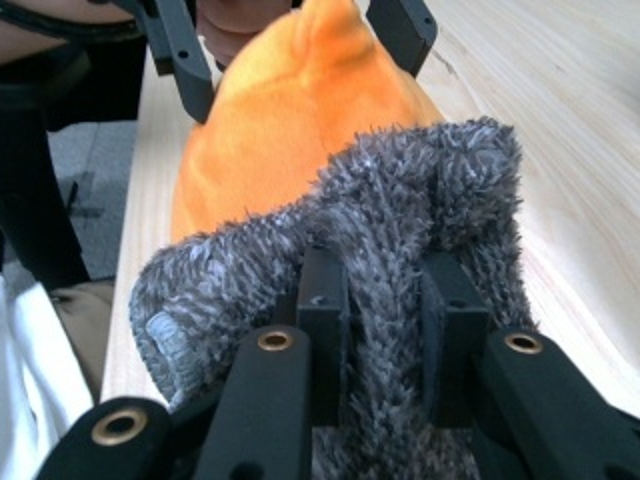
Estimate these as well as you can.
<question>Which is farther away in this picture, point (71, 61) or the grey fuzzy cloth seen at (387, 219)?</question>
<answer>point (71, 61)</answer>
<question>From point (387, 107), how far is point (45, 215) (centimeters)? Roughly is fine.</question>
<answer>43</answer>
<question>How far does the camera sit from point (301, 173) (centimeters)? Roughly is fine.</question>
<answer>14</answer>
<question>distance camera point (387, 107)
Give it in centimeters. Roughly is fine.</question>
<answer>13</answer>
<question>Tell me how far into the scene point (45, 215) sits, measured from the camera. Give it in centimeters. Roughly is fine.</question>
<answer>45</answer>
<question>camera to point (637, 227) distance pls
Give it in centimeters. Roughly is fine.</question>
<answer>23</answer>
